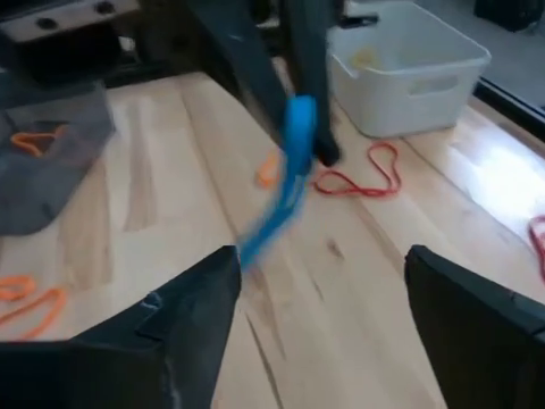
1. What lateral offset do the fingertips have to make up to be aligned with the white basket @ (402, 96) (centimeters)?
9.9 centimeters to the right
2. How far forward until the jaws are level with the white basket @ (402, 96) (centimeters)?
roughly 28.8 centimeters
